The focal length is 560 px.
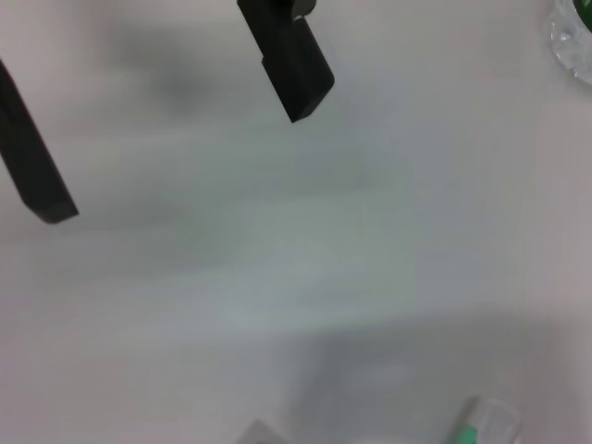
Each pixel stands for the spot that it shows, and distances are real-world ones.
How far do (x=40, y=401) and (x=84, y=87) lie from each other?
0.119 meters

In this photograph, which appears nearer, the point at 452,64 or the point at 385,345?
the point at 385,345

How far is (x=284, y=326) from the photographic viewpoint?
0.657 ft

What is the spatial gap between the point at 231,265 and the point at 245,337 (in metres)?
0.026

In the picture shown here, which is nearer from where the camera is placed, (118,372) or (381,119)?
(118,372)

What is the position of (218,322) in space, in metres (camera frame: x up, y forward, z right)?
(-0.035, 0.201, -0.030)

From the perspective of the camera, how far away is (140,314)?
0.201 m

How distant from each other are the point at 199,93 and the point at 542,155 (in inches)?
5.34

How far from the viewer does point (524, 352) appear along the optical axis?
0.650 ft

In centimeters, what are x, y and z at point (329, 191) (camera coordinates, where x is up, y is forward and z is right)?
(1.2, 21.3, 1.1)

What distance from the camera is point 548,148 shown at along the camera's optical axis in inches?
8.57

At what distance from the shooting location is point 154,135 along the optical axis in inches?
8.59

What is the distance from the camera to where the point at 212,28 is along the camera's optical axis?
23.0 centimetres

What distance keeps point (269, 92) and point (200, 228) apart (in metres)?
0.061

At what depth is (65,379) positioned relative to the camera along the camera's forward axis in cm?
19.5

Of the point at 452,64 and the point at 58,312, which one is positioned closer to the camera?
the point at 58,312

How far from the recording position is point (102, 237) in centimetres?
20.8

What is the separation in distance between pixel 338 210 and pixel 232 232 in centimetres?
4.0

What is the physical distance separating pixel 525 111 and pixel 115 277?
0.169m

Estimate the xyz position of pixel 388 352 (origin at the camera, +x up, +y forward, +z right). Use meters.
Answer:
(-0.046, 0.198, 0.030)

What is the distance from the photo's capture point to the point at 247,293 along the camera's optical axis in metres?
0.203
